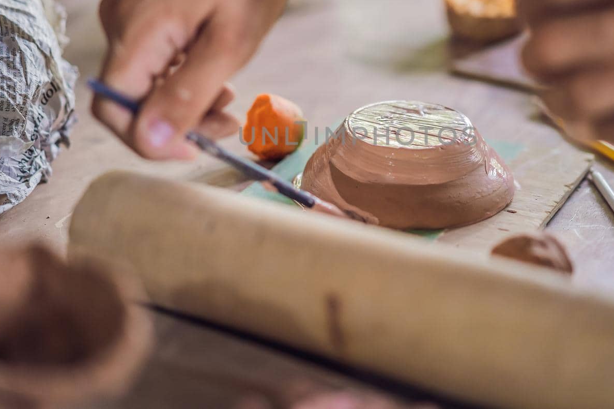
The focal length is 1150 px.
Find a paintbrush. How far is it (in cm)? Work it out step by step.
Position in the image: (230, 158)
Edge pixels: (87, 81), (362, 220)
Size in the image = √((362 - 87)² + (220 - 81)²) = 308 px
Actual size ≈ 17.1 cm
Distance from the camera = focal length · actual size / size in the image = 1150 · 17.1 / 308 = 63.8 cm
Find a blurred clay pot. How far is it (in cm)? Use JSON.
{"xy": [481, 4], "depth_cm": 97.8}
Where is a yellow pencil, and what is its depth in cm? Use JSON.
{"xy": [591, 144], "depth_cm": 76.3}
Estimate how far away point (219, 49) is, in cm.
58.5
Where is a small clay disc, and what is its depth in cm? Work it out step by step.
Position in the image: (536, 251)
Edge pixels: (496, 245), (570, 260)
Size in the image = √((570 - 496)² + (260 - 245)²) = 76 px
Actual size ≈ 3.8 cm
Distance from the camera = focal length · actual size / size in the image = 1150 · 3.8 / 76 = 57.5 cm
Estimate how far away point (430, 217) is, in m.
0.652
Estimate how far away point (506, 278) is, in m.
0.523
